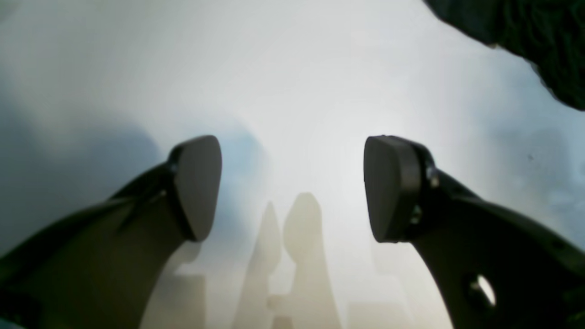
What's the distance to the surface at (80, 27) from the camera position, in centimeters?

approximately 20.7 cm

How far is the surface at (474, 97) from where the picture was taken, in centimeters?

approximately 19.2 cm

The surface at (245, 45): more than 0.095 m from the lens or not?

yes

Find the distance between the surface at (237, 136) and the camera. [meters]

approximately 0.182 m

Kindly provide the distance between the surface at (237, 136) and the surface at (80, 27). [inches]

approximately 6.8 in

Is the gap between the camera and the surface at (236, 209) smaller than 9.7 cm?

no

